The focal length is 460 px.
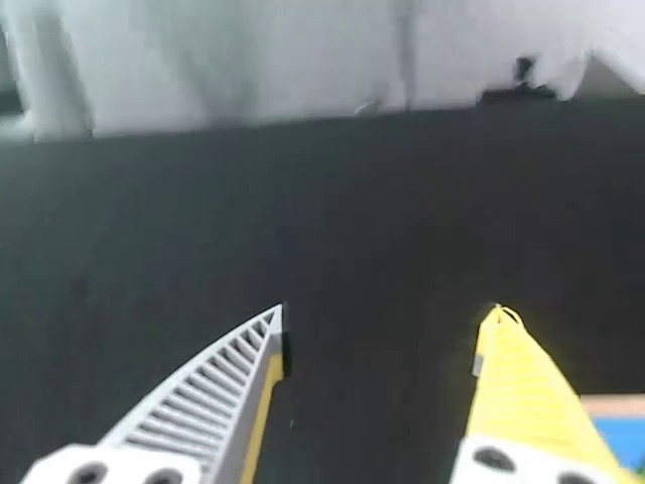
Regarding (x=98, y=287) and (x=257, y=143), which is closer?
(x=98, y=287)

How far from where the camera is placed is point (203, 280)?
30.4 centimetres

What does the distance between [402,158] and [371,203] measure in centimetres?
5.9

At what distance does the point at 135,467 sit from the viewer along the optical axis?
7.2cm

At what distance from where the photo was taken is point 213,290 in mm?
298

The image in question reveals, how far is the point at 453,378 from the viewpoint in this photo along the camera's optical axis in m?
0.239

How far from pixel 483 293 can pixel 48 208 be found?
13.04 inches

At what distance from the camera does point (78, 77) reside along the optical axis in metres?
0.665

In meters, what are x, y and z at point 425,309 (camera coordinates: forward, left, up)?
(0.270, -0.066, -0.043)

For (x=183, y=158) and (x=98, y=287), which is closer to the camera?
(x=98, y=287)

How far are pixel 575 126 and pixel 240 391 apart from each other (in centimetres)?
38.8

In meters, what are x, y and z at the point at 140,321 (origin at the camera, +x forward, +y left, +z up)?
(0.287, 0.107, -0.053)

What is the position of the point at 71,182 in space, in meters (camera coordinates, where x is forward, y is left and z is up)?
(0.391, 0.205, 0.046)

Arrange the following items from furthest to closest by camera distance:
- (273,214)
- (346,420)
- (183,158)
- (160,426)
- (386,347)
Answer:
(183,158)
(273,214)
(386,347)
(346,420)
(160,426)

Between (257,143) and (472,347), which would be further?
(257,143)

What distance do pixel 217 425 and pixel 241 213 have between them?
0.268 meters

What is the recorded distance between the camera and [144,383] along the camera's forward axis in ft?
0.839

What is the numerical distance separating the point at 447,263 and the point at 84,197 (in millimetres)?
289

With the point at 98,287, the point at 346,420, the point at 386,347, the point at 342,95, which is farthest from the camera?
the point at 342,95

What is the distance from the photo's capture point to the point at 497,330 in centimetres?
11.5

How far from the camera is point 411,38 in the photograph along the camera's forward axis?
0.708 meters

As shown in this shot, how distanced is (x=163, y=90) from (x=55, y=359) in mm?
524

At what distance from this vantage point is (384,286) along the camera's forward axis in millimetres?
284
